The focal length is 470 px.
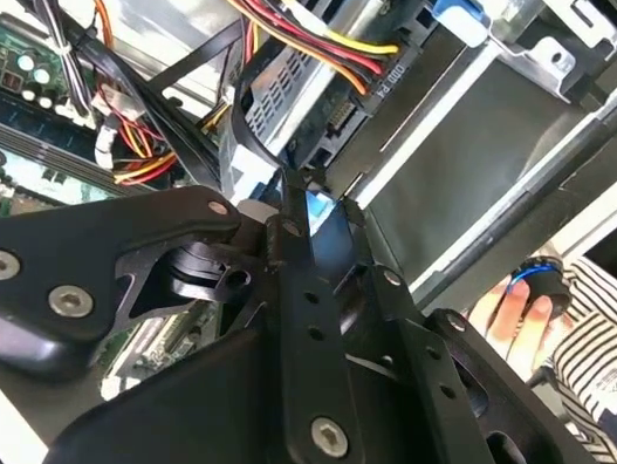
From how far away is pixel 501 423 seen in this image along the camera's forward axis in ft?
0.326

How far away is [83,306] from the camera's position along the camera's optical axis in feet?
0.225

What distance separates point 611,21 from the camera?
0.137 m

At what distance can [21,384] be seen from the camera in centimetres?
6.3

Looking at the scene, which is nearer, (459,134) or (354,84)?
(354,84)

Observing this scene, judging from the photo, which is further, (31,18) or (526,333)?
(526,333)

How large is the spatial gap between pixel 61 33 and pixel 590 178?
214mm

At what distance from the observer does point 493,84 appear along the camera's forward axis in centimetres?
21.8

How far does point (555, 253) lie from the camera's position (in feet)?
1.449

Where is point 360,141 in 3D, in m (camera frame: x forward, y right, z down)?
(0.164, 0.018, -0.032)

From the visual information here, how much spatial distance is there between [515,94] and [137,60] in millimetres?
212

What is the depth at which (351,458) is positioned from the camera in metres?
0.062

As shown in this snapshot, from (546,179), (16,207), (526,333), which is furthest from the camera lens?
(526,333)

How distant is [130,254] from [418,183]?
19.4cm

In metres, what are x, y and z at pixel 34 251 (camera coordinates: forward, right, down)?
(0.073, -0.045, 0.003)

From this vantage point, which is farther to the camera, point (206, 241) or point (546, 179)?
point (546, 179)

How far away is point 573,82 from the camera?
154mm

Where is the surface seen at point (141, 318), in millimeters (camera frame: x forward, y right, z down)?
(106, -39, 20)

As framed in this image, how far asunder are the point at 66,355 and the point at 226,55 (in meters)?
0.225

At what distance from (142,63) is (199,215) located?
216mm

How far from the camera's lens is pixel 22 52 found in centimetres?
24.3

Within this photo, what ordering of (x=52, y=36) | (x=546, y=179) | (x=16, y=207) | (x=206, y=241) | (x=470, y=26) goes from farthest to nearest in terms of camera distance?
(x=16, y=207)
(x=52, y=36)
(x=546, y=179)
(x=470, y=26)
(x=206, y=241)
